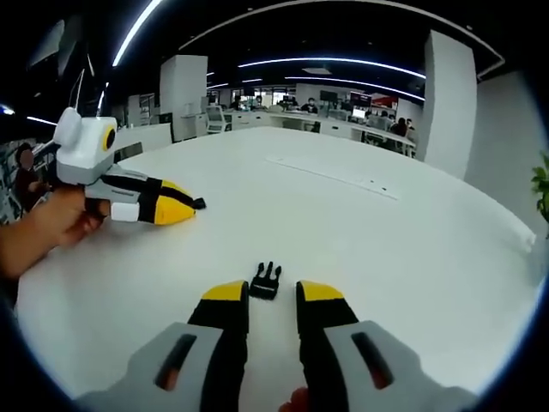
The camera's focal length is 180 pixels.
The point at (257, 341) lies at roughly 9.2 cm from the camera.
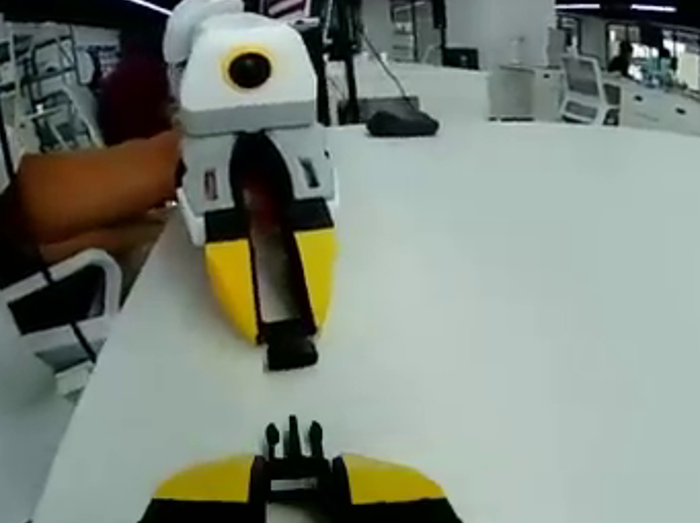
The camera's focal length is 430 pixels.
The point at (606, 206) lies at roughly 33.5 cm from the camera.
